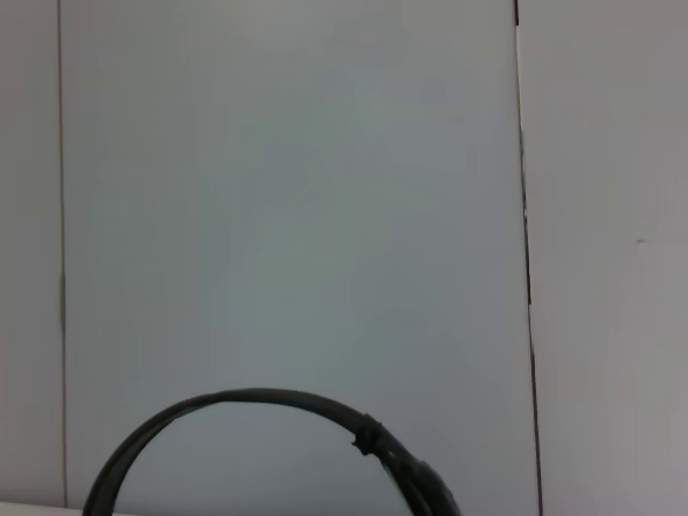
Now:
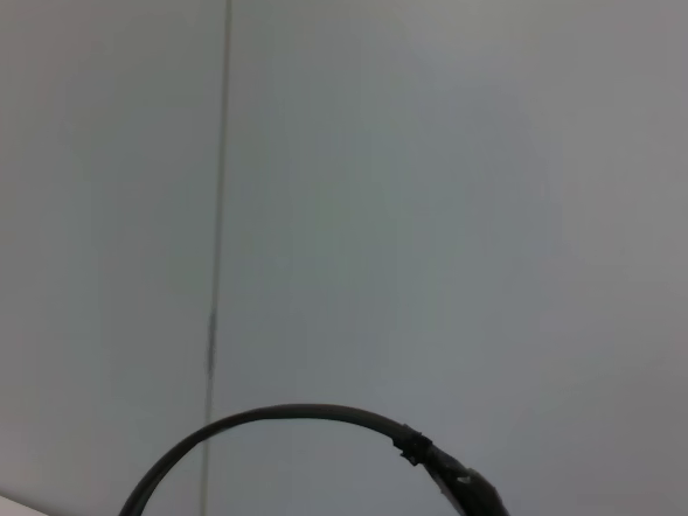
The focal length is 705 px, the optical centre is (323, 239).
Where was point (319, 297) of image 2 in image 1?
[160, 248]
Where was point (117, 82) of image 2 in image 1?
out of view
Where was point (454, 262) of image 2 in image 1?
[273, 207]
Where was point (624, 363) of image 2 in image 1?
[402, 269]
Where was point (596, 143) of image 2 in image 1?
[372, 108]
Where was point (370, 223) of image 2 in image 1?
[201, 182]
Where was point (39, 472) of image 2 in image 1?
out of view
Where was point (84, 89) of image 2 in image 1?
out of view
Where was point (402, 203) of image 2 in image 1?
[227, 163]
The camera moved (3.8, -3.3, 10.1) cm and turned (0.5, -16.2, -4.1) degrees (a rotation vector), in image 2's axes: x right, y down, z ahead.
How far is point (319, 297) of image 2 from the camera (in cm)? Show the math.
In image 1: (160, 248)
Lens distortion: small
Corrected for the turn = (160, 248) rotated by (-0.5, 16.2, 4.1) degrees = (362, 250)
Shift in y = 250 - 297 = -47 px
Pixels from centre = 250 - 239 = 11 px
Depth = (focal length · move down - pixels from centre · move ahead) / shift = (705 · (-3.3) - 11 · 10.1) / (-47) = (-2326.5 - 111.1) / (-47) = -2437.6 / (-47) = 51.9 cm
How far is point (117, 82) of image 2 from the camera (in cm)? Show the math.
In image 1: out of view, so can't triangulate
Estimated depth ≈ 65.9 cm
